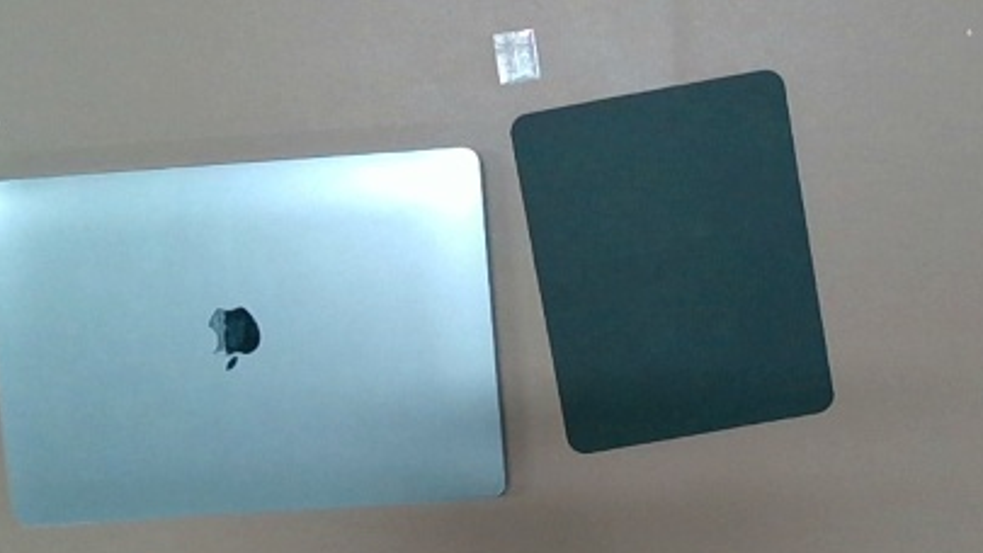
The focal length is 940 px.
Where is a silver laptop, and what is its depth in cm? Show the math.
Location: (224, 335)
Edge pixels: (227, 167), (252, 510)
Span in pixels = sqrt((252 - 227)**2 + (510 - 167)**2) = 344 px
True span ~ 20.7 cm
Depth = focal length * true span / span in pixels = 940 * 20.7 / 344 = 56.6 cm
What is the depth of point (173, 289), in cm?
55.7
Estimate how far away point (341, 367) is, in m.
0.56
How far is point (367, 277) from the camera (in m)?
0.56
